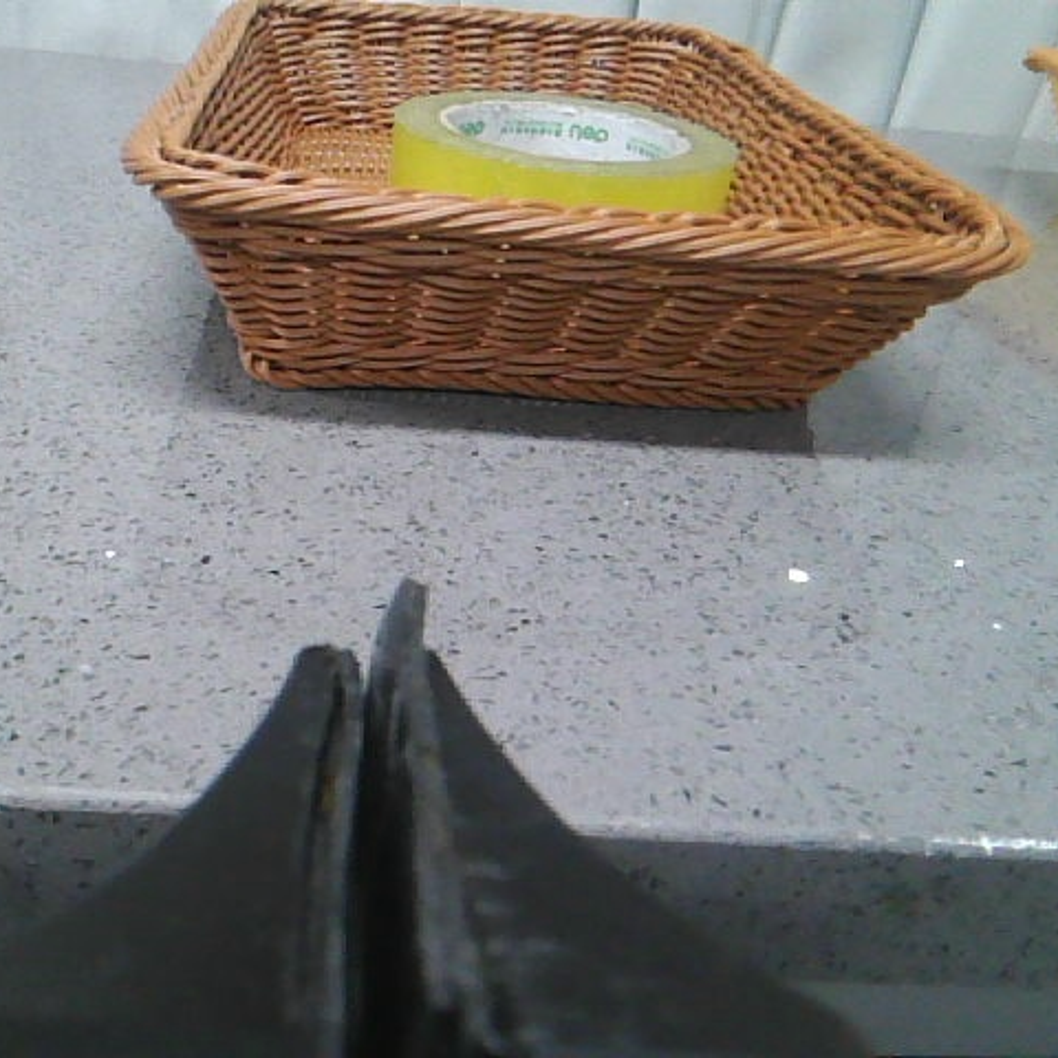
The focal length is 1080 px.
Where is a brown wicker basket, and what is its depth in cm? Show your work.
Pixel: (554, 274)
Opposite edges: (144, 186), (1019, 226)
Size in pixels = sqrt((1019 - 144)^2 + (226 - 186)^2) = 876 px
Actual size: about 22.9 cm
Depth = focal length * actual size / size in pixels = 1080 * 22.9 / 876 = 28.2 cm
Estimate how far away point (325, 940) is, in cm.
7.4
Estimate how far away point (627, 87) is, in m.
0.556
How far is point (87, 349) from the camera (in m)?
0.331
